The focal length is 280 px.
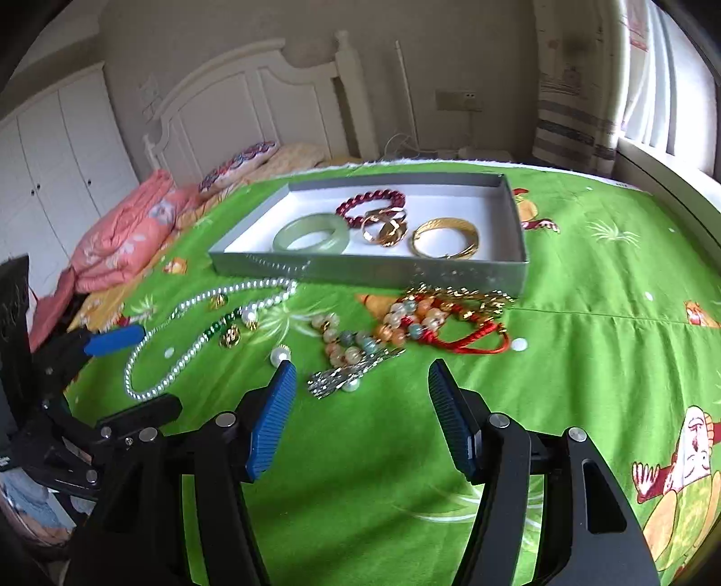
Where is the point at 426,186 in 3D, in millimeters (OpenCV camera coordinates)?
(76, -131, 302)

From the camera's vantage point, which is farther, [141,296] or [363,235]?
[141,296]

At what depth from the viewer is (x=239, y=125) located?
1.050 meters

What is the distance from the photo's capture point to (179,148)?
1216 mm

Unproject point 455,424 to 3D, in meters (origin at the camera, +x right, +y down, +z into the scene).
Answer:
(0.030, 0.041, 0.080)

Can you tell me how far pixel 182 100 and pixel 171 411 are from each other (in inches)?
65.27

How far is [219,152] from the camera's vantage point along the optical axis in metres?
1.186

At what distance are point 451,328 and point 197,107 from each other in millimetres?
1604

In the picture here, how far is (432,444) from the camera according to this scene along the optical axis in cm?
12.0

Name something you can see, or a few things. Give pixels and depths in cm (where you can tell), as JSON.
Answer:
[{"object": "grey tray", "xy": [518, 235], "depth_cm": 18.4}, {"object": "red cord bracelet", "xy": [455, 327]}, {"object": "pearl necklace", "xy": [180, 361]}, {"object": "jade bangle", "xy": [311, 233]}, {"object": "gold bangle", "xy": [446, 237]}, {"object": "silver brooch", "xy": [343, 379], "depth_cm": 15.6}]

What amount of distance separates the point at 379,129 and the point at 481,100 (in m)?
0.424

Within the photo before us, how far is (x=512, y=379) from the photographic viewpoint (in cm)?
13.3

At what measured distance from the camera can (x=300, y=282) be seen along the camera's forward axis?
0.234 meters

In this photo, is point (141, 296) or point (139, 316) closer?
point (139, 316)

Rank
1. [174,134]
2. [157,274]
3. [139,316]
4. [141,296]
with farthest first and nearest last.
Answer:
[174,134] > [157,274] > [141,296] > [139,316]

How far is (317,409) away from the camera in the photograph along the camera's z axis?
14.8cm

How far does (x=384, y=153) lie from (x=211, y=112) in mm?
921

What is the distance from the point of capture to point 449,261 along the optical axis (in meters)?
0.169
